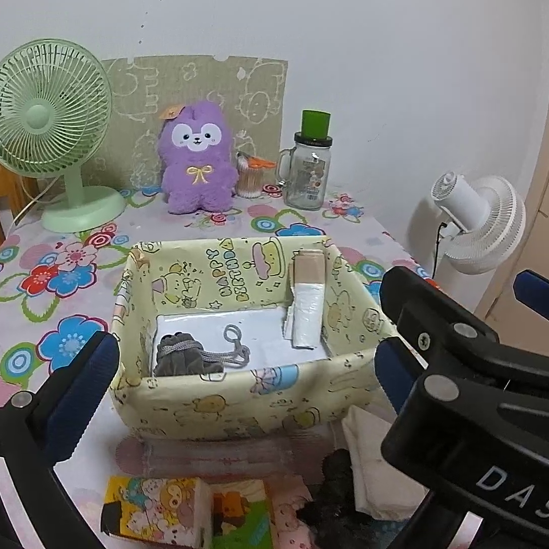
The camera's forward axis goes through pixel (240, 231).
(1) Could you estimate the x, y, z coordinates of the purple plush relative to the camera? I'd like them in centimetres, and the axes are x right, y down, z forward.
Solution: [-8.7, -18.1, 52.1]
